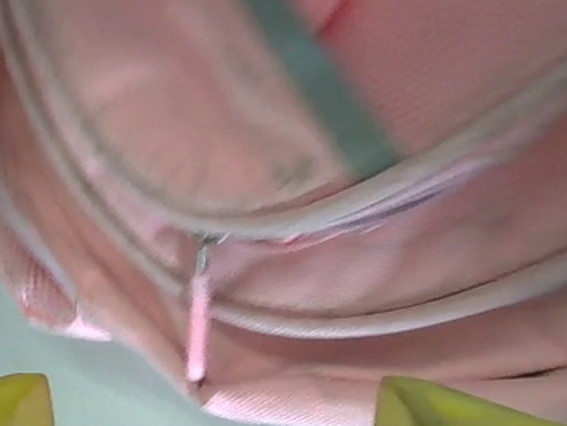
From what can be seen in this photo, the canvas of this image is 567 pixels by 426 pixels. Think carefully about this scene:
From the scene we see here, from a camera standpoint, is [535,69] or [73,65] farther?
[73,65]

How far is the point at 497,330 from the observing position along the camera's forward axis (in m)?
0.14

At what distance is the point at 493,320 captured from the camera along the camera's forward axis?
0.15 m

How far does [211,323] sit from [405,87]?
87mm

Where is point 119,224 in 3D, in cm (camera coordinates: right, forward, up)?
(-4.5, 17.1, -0.3)

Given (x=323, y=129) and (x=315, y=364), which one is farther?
(x=315, y=364)

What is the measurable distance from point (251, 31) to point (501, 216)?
0.07 meters

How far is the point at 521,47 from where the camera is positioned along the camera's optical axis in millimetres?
116

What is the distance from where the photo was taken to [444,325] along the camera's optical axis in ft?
0.49

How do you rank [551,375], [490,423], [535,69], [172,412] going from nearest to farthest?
[490,423] < [535,69] < [551,375] < [172,412]

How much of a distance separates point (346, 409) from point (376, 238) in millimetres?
46

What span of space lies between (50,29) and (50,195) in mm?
64

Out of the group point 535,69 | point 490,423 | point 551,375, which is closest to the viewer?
point 490,423

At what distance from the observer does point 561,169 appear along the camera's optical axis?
0.12 metres

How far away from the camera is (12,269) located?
22.6 centimetres

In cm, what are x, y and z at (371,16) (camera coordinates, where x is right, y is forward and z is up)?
(1.8, 12.8, 4.0)

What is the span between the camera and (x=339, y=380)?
16.0 centimetres

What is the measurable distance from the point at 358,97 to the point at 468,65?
21 millimetres

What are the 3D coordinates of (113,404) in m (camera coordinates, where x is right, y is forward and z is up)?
(-0.076, 0.278, -0.085)

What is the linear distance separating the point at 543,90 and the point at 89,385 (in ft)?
0.78

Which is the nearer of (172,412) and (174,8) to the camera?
(174,8)

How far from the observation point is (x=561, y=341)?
0.14m

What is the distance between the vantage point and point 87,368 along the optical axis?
28.5 centimetres
